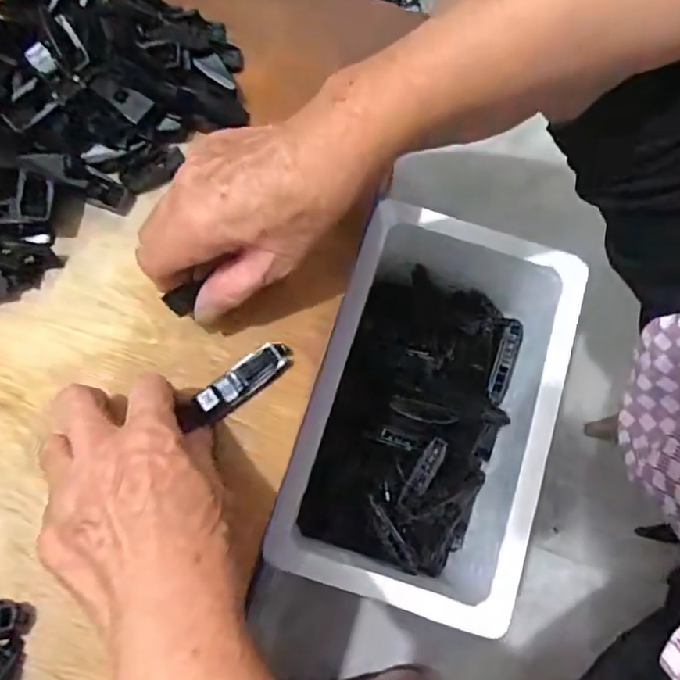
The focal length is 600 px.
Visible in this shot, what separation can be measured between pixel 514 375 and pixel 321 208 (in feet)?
1.07

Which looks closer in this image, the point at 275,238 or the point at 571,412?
the point at 275,238

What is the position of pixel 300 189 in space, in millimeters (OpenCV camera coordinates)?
(-19, -71, 282)

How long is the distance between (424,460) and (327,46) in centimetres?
34.6

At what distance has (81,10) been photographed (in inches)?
14.48

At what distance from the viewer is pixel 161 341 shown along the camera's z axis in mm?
354

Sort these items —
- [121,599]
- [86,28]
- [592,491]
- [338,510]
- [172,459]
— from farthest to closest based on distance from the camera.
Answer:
[592,491], [338,510], [86,28], [172,459], [121,599]

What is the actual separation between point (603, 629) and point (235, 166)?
633mm

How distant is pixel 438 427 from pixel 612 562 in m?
0.28

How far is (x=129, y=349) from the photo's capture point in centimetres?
35.1

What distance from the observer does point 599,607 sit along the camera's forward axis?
25.49 inches

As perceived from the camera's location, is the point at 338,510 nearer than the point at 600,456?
Yes

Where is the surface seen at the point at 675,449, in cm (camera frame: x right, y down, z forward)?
(18.8, 6.1, 33.6)

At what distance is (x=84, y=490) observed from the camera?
256 millimetres

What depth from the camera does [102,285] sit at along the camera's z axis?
1.175 feet

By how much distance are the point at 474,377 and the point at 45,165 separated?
385 millimetres

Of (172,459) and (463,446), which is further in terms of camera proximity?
(463,446)

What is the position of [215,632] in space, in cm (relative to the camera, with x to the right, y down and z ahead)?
(-4.5, 10.6, 21.7)

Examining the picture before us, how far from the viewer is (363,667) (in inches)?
24.16

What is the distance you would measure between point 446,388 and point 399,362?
49mm

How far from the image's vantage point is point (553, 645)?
63.9cm

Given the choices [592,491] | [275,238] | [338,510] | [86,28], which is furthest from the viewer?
[592,491]

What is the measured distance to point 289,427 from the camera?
34.7 cm
